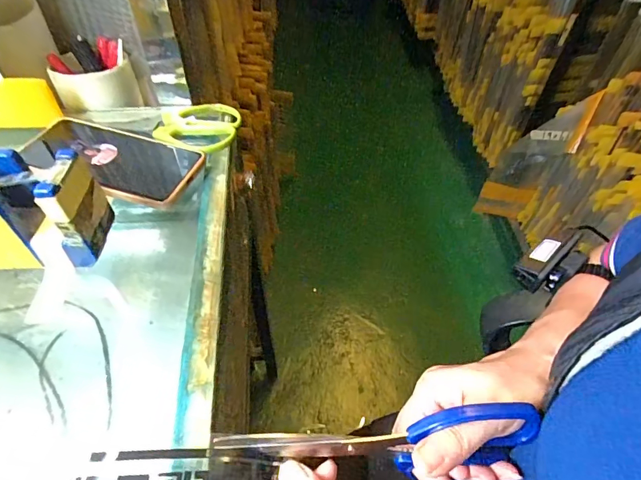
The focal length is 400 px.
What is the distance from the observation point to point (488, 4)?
3.954 feet

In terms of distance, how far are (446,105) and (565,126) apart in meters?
0.650

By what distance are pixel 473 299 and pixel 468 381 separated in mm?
1012

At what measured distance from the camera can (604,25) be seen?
97.4cm

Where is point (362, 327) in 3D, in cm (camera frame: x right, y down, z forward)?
(11.6, 24.2, 110.8)

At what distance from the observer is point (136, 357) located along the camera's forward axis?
0.447m

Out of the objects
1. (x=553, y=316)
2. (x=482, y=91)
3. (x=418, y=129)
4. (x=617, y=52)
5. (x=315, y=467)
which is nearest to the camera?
(x=315, y=467)

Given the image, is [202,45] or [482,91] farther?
[482,91]

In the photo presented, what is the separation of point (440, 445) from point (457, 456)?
0.010 meters

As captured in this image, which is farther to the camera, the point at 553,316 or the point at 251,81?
the point at 251,81

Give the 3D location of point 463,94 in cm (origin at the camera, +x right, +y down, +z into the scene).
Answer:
(51.8, -52.8, 143.9)

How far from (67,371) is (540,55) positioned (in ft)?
3.875

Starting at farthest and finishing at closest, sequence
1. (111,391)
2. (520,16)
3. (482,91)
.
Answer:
(482,91)
(520,16)
(111,391)

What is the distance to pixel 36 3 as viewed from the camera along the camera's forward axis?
1.486 ft

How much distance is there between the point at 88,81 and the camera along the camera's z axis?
0.435 metres

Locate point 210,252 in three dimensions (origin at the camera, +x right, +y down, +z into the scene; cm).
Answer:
(-8.9, 1.0, 33.4)

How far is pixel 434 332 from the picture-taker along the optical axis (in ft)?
3.563

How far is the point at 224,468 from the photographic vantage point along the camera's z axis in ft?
0.708

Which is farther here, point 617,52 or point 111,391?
point 617,52

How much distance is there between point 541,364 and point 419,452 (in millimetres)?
106

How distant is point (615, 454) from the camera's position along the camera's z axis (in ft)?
0.593

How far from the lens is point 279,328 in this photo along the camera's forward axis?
3.576ft

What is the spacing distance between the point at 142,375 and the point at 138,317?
0.068 metres
